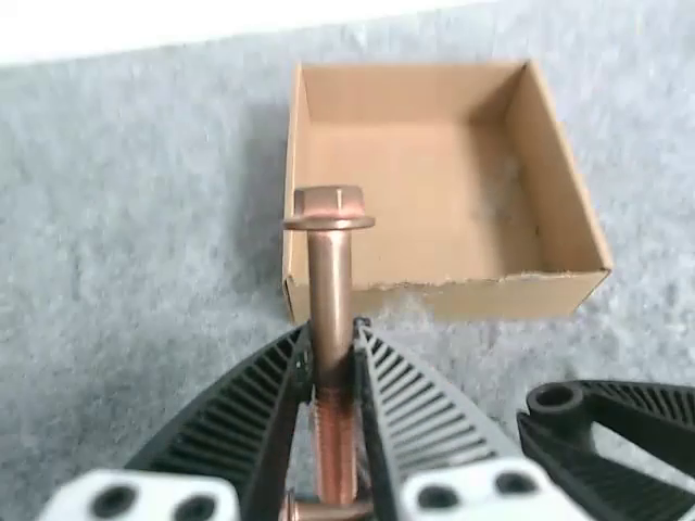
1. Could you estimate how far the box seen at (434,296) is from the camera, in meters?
approx. 0.230 meters
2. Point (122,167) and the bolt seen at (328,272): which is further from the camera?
point (122,167)
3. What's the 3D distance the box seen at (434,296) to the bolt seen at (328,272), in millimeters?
approx. 122 millimeters
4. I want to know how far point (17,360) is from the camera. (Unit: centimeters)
approx. 24.6 centimeters
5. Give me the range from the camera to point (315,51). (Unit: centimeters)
approx. 35.9 centimeters
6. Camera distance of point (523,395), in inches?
approx. 9.1 inches
